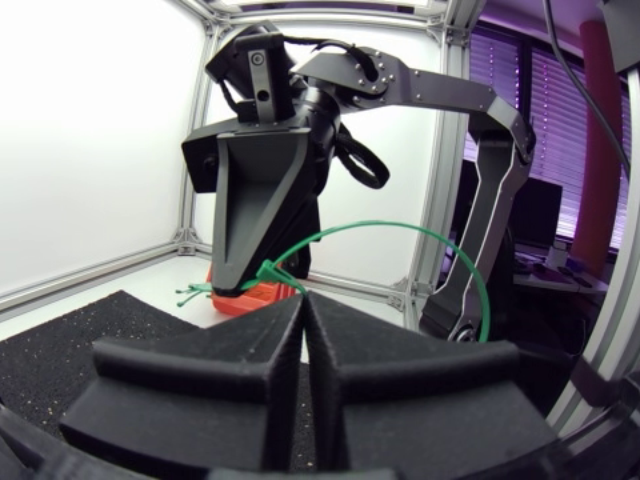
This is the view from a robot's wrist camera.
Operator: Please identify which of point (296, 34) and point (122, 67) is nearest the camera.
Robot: It's point (122, 67).
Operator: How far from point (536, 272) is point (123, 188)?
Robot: Approximately 1.860 metres.
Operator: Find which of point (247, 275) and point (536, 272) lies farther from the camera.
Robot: Farther: point (536, 272)
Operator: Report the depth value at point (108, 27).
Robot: It's about 0.424 metres away.
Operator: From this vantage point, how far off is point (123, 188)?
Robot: I'd say 0.647 metres.
